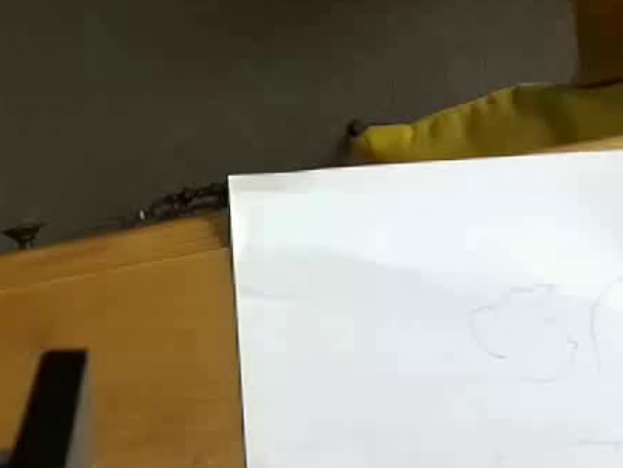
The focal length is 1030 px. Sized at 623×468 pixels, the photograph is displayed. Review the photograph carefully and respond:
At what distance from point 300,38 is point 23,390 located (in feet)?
2.737

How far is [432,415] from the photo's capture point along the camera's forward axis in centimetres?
43.3

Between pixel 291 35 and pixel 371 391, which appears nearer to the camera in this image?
pixel 371 391

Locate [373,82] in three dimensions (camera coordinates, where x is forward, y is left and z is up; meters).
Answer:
(1.213, -0.069, 0.175)

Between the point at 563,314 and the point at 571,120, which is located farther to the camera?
the point at 571,120

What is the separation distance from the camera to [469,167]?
1.403ft

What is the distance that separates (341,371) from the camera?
43.4 centimetres

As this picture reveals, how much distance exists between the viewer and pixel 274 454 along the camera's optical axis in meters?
0.437

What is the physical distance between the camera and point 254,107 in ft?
4.016

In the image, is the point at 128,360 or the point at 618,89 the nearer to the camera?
the point at 128,360

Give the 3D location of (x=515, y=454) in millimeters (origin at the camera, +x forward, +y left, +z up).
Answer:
(433, -82, -90)

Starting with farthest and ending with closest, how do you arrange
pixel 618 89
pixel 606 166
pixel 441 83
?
pixel 441 83 > pixel 618 89 > pixel 606 166

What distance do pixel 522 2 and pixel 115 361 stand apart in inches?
34.67

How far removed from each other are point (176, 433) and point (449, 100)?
835 mm

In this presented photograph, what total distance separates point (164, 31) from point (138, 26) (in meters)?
0.034

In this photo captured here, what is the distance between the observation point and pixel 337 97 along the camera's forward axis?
3.991 feet

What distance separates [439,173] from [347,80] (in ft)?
2.628

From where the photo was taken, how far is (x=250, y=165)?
1.231m

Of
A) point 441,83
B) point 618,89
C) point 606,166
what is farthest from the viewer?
point 441,83

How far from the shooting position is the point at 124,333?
17.21 inches

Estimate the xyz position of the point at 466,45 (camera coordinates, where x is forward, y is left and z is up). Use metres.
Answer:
(1.204, -0.172, 0.213)

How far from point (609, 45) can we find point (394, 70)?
2.074 feet

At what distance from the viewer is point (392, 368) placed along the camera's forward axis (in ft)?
1.421
